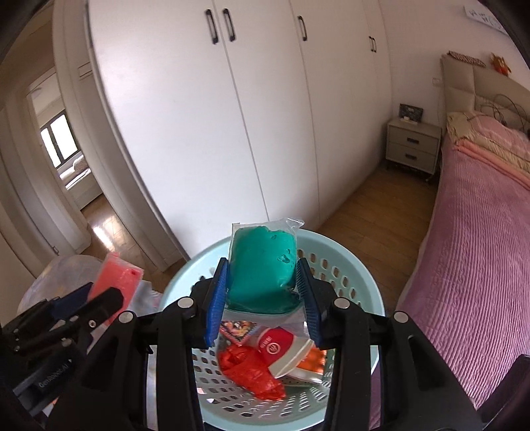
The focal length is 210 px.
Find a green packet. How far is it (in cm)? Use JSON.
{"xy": [262, 281], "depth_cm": 10.3}
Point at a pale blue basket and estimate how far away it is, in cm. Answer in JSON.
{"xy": [214, 388], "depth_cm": 19.8}
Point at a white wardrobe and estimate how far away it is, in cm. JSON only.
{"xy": [249, 111], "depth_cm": 60.1}
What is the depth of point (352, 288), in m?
0.228
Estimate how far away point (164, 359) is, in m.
0.046
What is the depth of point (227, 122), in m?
0.564
